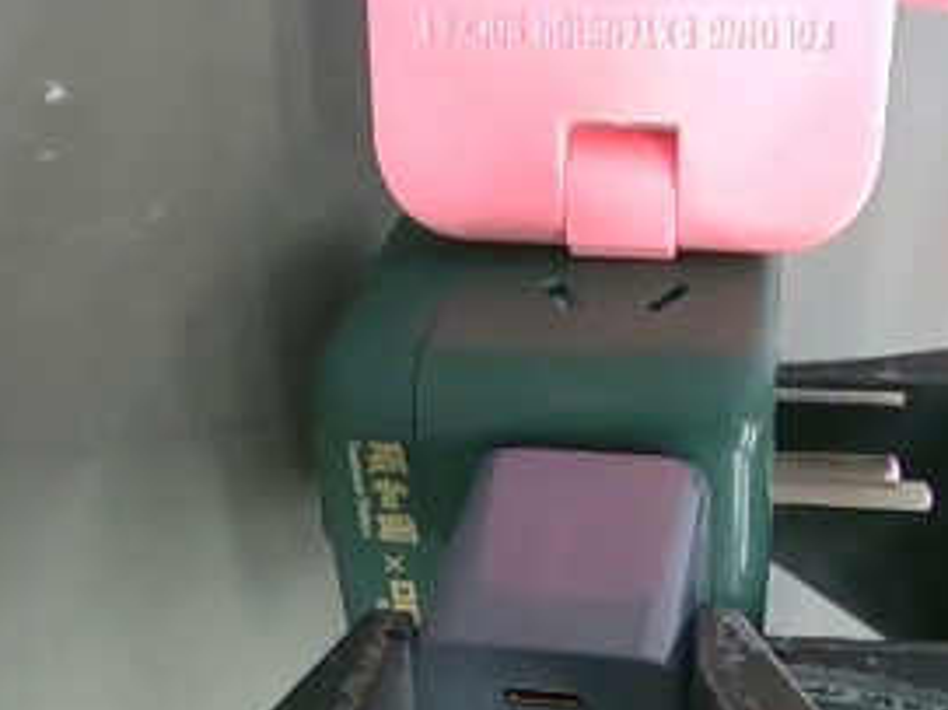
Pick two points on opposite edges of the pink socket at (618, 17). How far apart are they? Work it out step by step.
True size ~ 6.4 cm
Opposite edges: (369, 17), (893, 17)
Apparent size = 893 - 369 = 524 px
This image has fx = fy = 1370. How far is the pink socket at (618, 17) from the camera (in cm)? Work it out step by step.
Depth = focal length * true size / apparent size = 1370 * 6.4 / 524 = 16.7 cm
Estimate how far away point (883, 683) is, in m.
0.167
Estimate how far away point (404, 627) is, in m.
0.140
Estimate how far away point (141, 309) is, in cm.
17.3
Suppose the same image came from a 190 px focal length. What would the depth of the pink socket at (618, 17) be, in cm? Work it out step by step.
Depth = focal length * true size / apparent size = 190 * 6.4 / 524 = 2.3 cm
